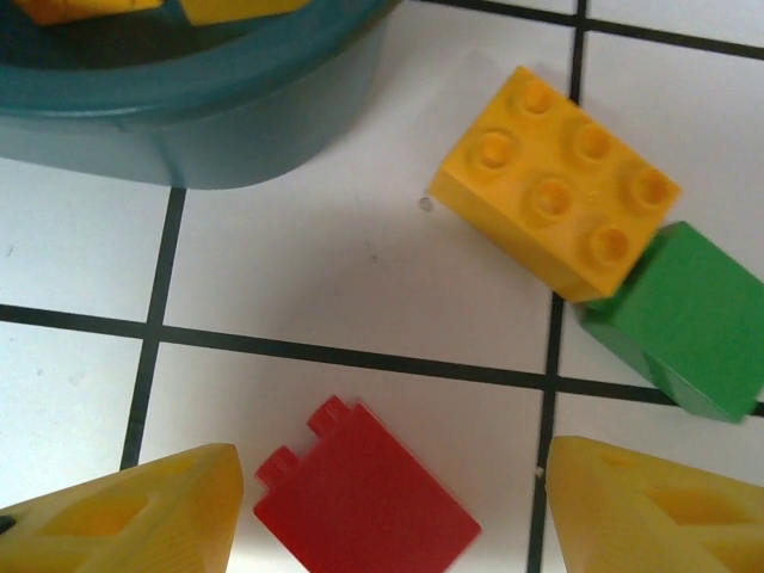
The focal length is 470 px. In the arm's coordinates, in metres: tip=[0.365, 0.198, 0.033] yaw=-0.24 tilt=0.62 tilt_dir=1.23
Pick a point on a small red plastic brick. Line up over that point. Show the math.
Small red plastic brick: at (353, 507)
Where the gripper would land: (389, 457)
Error right in the picture ~ -0.008 m
Error up in the picture ~ -0.010 m
Picture right, in the arm's axes = (cos(yaw), sin(yaw)) = (cos(-0.24), sin(-0.24)) = (0.971, -0.238)
Picture up, in the arm's axes = (-sin(yaw), cos(yaw)) = (0.238, 0.971)
Move = error right * picture right + error up * picture up = -0.008 * (0.971, -0.238) + (-0.010) * (0.238, 0.971) = (-0.010, -0.008) m
Goal = tip + move = (0.365, 0.198) + (-0.010, -0.008) = (0.355, 0.190) m
Distance to move = sqrt((-0.010)**2 + (-0.008)**2) = 0.013 m
Already lined up (within 0.02 m)? 0.013 < 0.02, so yes
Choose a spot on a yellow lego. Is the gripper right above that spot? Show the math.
Yellow lego: at (537, 176)
Where the gripper would land: (389, 457)
Error right in the picture ~ 0.034 m
Error up in the picture ~ 0.061 m
Picture right, in the arm's axes = (cos(yaw), sin(yaw)) = (cos(-0.24), sin(-0.24)) = (0.971, -0.238)
Picture up, in the arm's axes = (-sin(yaw), cos(yaw)) = (0.238, 0.971)
Move = error right * picture right + error up * picture up = 0.034 * (0.971, -0.238) + 0.061 * (0.238, 0.971) = (0.048, 0.051) m
Goal = tip + move = (0.365, 0.198) + (0.048, 0.051) = (0.413, 0.249) m
Distance to move = sqrt(0.048**2 + 0.051**2) = 0.070 m
Lined up (within 0.02 m)? 0.070 >= 0.02, so no
